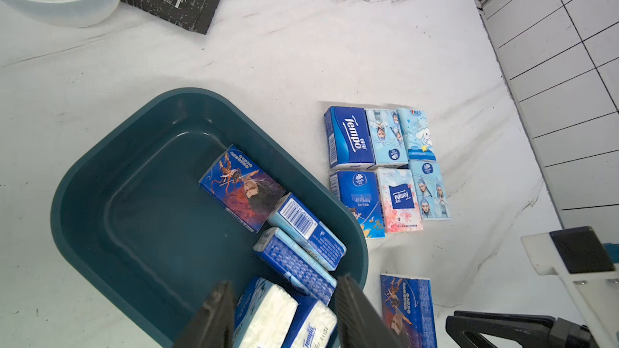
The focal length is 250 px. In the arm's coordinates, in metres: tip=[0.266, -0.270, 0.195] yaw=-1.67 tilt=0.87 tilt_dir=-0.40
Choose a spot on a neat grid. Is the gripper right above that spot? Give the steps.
Neat grid: pixel (387, 170)
Spot straight below the gripper: (219, 262)
Error right in the picture ≈ 0.194 m
Error up in the picture ≈ 0.097 m
Picture right, in the arm's axes = (cos(yaw), sin(yaw)) = (cos(-1.67), sin(-1.67)) = (-0.099, -0.995)
Picture up, in the arm's axes = (-sin(yaw), cos(yaw)) = (0.995, -0.099)
Move = error right · picture right + error up · picture up = 0.194 · (-0.099, -0.995) + 0.097 · (0.995, -0.099) = (0.077, -0.203) m
Goal = tip + move = (0.266, -0.270) + (0.077, -0.203) = (0.343, -0.473) m
Distance to move = √(0.077² + (-0.203)²) = 0.217 m
Lined up (within 0.02 m)? 0.217 ≥ 0.02, so no
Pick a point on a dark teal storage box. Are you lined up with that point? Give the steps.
Dark teal storage box: pixel (159, 211)
Spot straight below the gripper: (219, 262)
Error right in the picture ≈ -0.062 m
Error up in the picture ≈ 0.044 m
Picture right, in the arm's axes = (cos(yaw), sin(yaw)) = (cos(-1.67), sin(-1.67)) = (-0.099, -0.995)
Picture up, in the arm's axes = (-sin(yaw), cos(yaw)) = (0.995, -0.099)
Move = error right · picture right + error up · picture up = -0.062 · (-0.099, -0.995) + 0.044 · (0.995, -0.099) = (0.050, 0.057) m
Goal = tip + move = (0.266, -0.270) + (0.050, 0.057) = (0.316, -0.213) m
Distance to move = √(0.050² + 0.057²) = 0.076 m
Lined up (within 0.02 m)? 0.076 ≥ 0.02, so no
